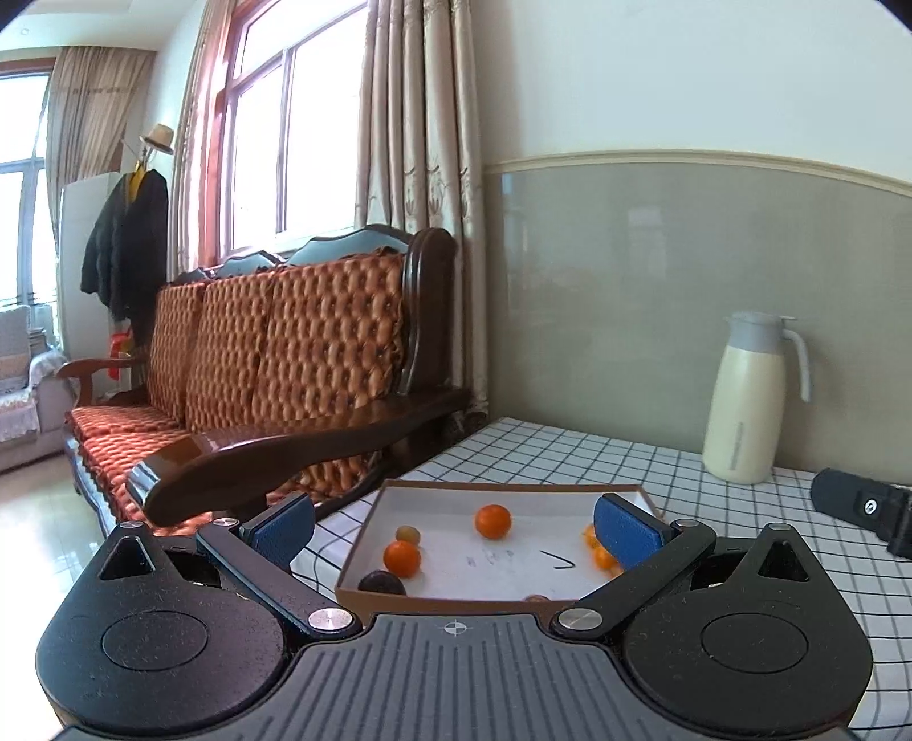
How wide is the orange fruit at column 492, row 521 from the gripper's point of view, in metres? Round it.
A gripper closing on the orange fruit at column 492, row 521 needs an opening of about 0.04 metres.
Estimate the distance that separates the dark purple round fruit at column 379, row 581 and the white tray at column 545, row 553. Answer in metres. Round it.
The estimated distance from the white tray at column 545, row 553 to the dark purple round fruit at column 379, row 581 is 0.19 metres.
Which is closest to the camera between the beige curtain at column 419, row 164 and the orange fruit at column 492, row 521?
In the depth comparison of the beige curtain at column 419, row 164 and the orange fruit at column 492, row 521, the closer one is the orange fruit.
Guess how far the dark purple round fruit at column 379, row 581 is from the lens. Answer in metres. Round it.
Seen from the camera, the dark purple round fruit at column 379, row 581 lies at a depth of 0.36 metres.
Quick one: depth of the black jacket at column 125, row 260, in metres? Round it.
From the viewpoint of this photo, the black jacket at column 125, row 260 is 1.60 metres away.
